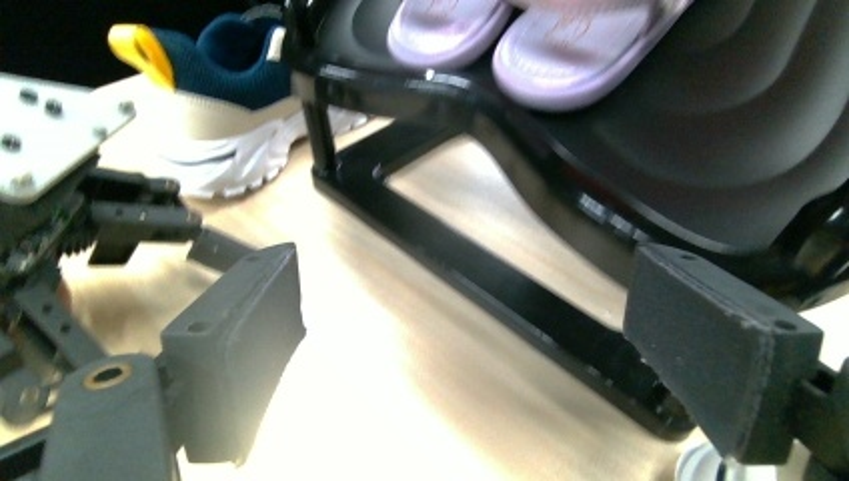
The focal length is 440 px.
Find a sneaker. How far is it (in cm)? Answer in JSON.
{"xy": [223, 107], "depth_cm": 28.0}
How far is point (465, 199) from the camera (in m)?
0.292
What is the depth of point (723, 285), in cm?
7.5
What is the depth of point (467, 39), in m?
0.182
